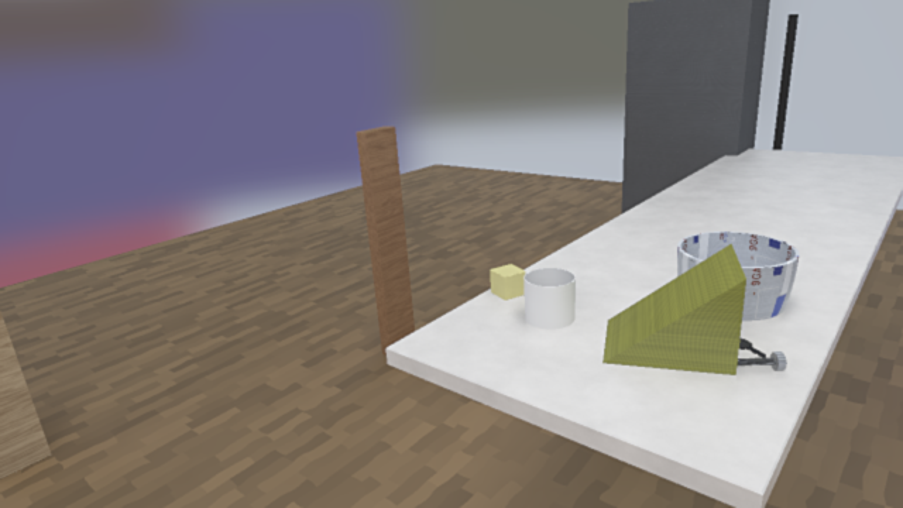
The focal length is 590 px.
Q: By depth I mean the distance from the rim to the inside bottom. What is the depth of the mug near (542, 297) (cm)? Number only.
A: 6.7
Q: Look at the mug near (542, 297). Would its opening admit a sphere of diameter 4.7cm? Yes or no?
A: Yes
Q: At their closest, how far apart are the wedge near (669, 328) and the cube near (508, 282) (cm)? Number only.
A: 15.9
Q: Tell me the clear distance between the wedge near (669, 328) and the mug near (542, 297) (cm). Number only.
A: 4.9
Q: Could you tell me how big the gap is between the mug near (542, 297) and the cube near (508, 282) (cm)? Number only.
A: 2.9
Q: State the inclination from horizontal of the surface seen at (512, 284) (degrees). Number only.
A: 90
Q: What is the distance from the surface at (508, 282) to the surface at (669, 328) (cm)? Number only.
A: 30.6
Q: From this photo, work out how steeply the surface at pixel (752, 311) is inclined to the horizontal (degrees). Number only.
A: 80
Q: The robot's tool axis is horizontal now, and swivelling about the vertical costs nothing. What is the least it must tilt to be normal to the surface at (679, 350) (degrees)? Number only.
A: 0
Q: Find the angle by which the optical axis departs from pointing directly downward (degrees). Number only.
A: 70
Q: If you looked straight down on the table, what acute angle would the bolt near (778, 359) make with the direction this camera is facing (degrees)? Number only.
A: 85
